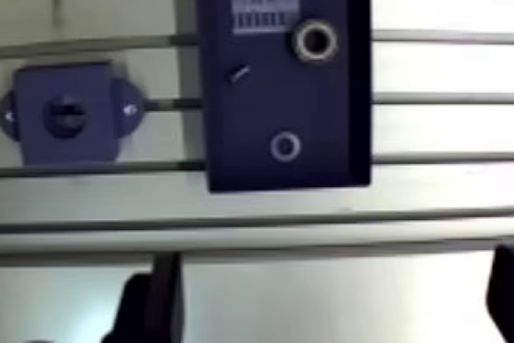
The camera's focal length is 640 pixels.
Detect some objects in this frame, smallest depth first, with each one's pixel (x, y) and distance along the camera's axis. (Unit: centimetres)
1. small metal nut: [314, 42], 46.6 cm
2. small metal nut: [286, 146], 49.5 cm

